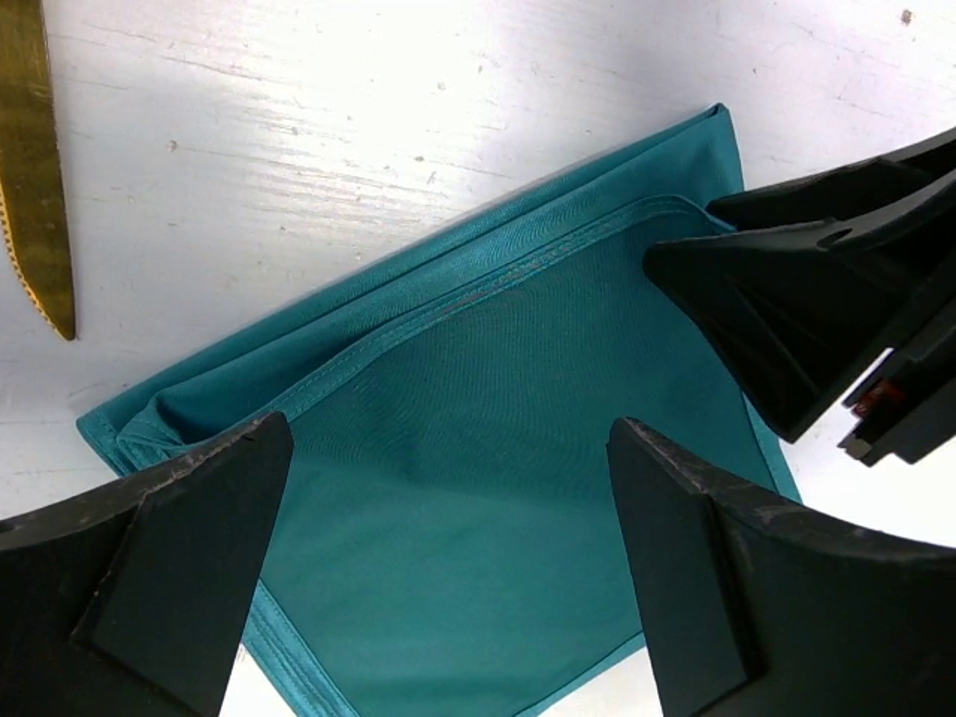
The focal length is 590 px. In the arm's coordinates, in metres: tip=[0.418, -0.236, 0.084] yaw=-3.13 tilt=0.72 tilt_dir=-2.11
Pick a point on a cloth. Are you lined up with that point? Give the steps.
Cloth: pixel (445, 575)
Spot straight below the gripper: (377, 366)
Gap right in the image ~ 0.026 m
Gap up in the image ~ -0.096 m
Image right, in the arm's axes = (cos(yaw), sin(yaw)) = (cos(-3.13), sin(-3.13)) = (-1.000, -0.012)
Image up, in the arm's axes = (-sin(yaw), cos(yaw)) = (0.012, -1.000)
Move = gap right * image right + gap up * image up = 0.026 * (-1.000, -0.012) + (-0.096) * (0.012, -1.000) = (-0.027, 0.096) m
New position = tip + move = (0.418, -0.236) + (-0.027, 0.096) = (0.391, -0.140) m
Length of the move = sqrt((-0.027)**2 + 0.096**2) = 0.100 m
Lined up (within 0.02 m)? 0.100 >= 0.02, so no
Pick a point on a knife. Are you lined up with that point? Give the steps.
Knife: pixel (32, 182)
Spot straight below the gripper: (377, 366)
Gap right in the image ~ -0.090 m
Gap up in the image ~ 0.061 m
Image right, in the arm's axes = (cos(yaw), sin(yaw)) = (cos(-3.13), sin(-3.13)) = (-1.000, -0.012)
Image up, in the arm's axes = (-sin(yaw), cos(yaw)) = (0.012, -1.000)
Move = gap right * image right + gap up * image up = -0.090 * (-1.000, -0.012) + 0.061 * (0.012, -1.000) = (0.091, -0.060) m
New position = tip + move = (0.418, -0.236) + (0.091, -0.060) = (0.509, -0.296) m
Length of the move = sqrt(0.091**2 + (-0.060)**2) = 0.109 m
Lined up (within 0.02 m)? 0.109 >= 0.02, so no
